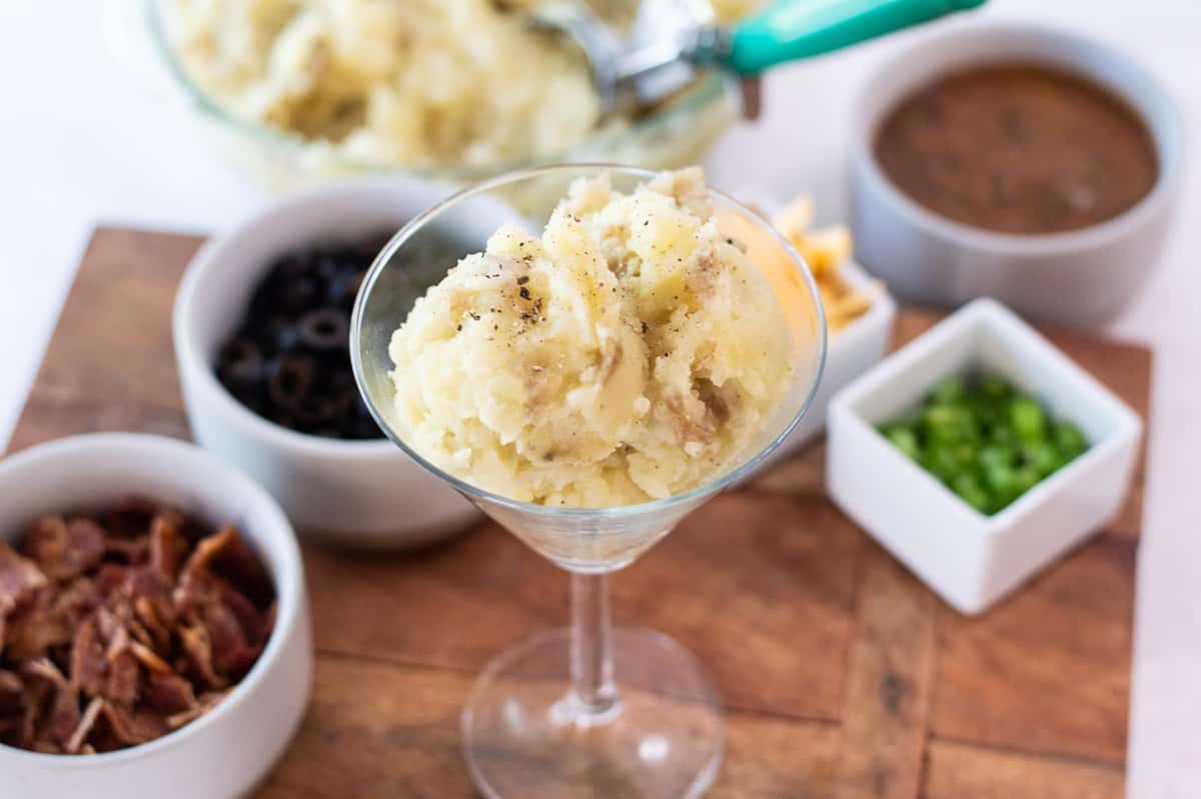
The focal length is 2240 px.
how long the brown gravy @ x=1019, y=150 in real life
9.4 centimetres or so.
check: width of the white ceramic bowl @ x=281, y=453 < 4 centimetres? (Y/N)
N
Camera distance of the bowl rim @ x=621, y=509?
Depth: 48.9 centimetres.
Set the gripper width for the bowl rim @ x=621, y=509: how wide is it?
Looks like 10.5 centimetres.
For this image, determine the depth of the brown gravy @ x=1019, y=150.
It's roughly 75.1 centimetres from the lens.
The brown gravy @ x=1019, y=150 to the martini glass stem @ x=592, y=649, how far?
Approximately 24.6 centimetres.
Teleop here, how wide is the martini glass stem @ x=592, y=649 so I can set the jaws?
Something like 1.1 centimetres.
